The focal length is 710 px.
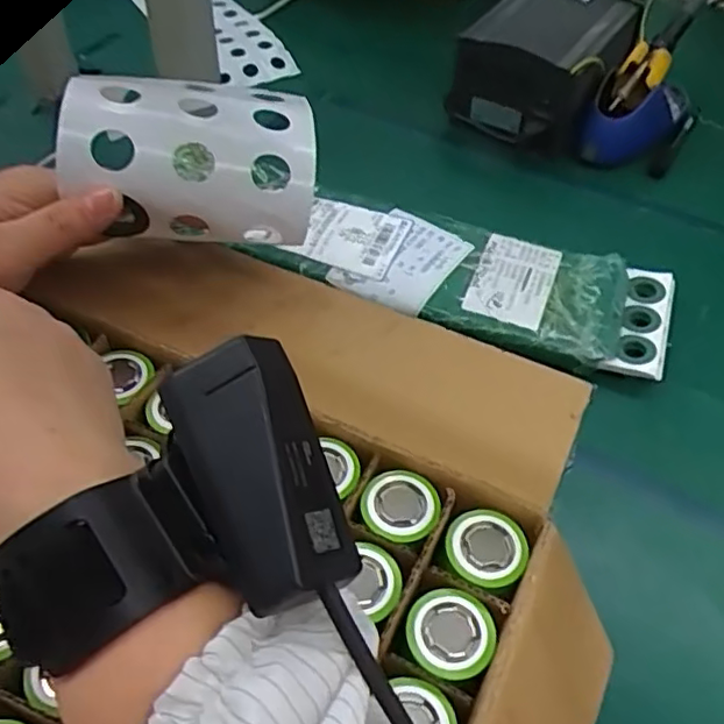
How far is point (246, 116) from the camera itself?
1.097 ft

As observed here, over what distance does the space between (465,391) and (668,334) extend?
296mm

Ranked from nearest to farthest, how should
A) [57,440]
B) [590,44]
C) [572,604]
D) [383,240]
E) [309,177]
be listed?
[57,440], [572,604], [309,177], [383,240], [590,44]

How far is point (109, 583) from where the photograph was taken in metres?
0.173

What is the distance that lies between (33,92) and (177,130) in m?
0.452

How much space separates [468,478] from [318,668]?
13.4 cm

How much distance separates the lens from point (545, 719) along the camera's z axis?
10.55 inches

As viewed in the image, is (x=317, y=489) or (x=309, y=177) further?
(x=309, y=177)

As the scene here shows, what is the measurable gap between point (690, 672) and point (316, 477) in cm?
33.6

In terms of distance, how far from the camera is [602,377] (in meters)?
0.536

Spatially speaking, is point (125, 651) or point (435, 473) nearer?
point (125, 651)

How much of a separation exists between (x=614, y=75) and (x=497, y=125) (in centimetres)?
11.9

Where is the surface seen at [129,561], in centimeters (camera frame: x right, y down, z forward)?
(-5.9, 5.1, 17.9)

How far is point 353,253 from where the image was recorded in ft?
1.875

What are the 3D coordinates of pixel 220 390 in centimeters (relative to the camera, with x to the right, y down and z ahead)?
(-3.8, 0.8, 19.0)

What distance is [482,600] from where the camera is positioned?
267 mm

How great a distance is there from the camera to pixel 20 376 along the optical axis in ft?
0.689

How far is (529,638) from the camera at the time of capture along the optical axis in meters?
0.258

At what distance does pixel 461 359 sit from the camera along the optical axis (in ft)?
1.160

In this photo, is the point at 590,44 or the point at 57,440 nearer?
the point at 57,440

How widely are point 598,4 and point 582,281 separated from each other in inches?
14.02

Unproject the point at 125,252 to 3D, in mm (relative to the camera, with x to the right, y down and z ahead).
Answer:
(-129, -60, 384)

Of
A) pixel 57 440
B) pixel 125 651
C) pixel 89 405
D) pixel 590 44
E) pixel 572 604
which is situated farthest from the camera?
pixel 590 44
